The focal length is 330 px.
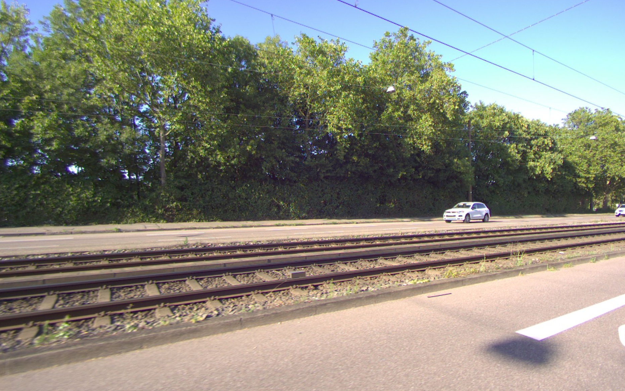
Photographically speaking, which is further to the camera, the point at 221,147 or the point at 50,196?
the point at 221,147

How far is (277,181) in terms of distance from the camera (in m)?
28.1

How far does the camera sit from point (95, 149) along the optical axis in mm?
20884

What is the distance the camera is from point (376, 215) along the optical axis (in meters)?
32.2

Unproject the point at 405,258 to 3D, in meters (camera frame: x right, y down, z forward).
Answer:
(2.40, 1.54, 8.51)

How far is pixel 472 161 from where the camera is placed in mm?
44939

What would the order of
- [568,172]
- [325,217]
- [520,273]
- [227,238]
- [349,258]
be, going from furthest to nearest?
[568,172] → [325,217] → [227,238] → [349,258] → [520,273]

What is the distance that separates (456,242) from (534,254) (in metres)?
2.51

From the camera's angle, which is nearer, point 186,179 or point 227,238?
point 227,238

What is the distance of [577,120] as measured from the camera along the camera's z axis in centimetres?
6022

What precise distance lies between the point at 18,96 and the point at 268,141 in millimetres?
15318

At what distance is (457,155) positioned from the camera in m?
39.7

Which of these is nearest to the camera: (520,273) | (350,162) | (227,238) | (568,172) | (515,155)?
(520,273)

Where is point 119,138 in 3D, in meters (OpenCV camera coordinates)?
(-12.33, -3.47, 21.23)

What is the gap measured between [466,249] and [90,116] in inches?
1005

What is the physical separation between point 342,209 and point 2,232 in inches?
914

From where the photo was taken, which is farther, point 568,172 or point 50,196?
point 568,172

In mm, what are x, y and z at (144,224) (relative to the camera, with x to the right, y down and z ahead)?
(-9931, 1643, 19643)

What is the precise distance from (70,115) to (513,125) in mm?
52727

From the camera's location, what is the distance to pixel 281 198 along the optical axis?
28.0 m

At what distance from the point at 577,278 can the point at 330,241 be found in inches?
264

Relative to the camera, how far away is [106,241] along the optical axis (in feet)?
38.3

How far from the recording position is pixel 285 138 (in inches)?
1127
